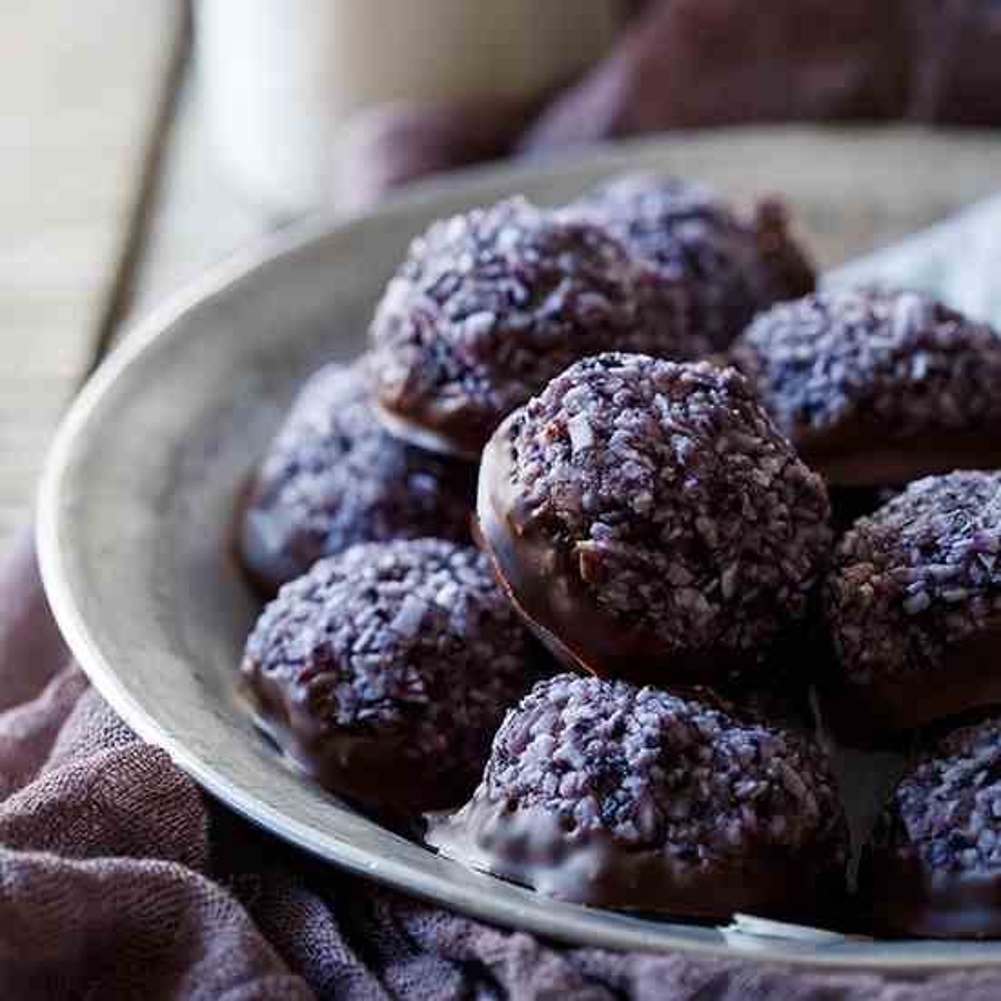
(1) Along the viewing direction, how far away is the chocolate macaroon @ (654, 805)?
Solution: 30.4 cm.
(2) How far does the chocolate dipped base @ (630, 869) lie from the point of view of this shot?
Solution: 30.3 cm.
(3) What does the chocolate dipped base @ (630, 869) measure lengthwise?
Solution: 4.5 cm.
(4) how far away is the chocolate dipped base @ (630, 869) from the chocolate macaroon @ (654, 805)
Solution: 0.7 cm.
